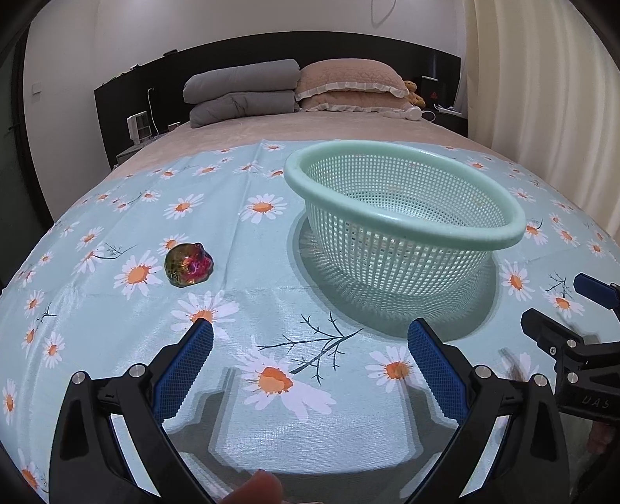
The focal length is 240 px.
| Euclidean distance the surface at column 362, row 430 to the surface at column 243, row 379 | 76 mm |
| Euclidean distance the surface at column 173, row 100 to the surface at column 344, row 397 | 1914 mm |
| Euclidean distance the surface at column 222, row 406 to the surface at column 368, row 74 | 1482 mm |
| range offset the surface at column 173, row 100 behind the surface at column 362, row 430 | 1170 mm |
